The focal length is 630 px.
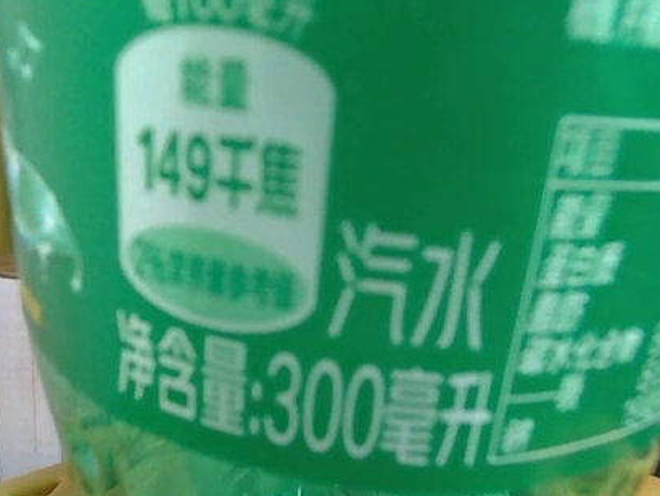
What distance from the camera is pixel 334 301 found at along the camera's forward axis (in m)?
0.051

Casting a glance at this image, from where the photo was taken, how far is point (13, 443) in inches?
27.00

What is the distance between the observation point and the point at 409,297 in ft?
0.166

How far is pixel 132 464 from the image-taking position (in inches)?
2.41

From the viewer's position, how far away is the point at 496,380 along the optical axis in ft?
0.176

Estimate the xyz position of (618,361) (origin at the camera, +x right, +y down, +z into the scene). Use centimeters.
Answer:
(2.6, 1.0, 5.7)

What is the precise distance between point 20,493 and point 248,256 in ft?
0.170

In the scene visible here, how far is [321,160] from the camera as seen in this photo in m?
0.048

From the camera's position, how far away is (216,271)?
0.052 m

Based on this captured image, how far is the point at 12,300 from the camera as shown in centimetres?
63.2

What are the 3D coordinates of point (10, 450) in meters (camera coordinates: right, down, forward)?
(-0.360, 0.227, 0.688)

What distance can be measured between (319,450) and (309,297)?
0.014m

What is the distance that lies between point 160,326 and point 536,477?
0.037 m

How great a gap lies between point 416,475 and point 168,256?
0.029m

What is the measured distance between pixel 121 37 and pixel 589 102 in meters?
0.037

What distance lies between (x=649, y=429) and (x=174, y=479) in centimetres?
4.7

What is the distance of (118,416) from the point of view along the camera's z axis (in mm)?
59

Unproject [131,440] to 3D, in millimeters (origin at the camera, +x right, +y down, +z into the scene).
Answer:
(-19, 19, 60)
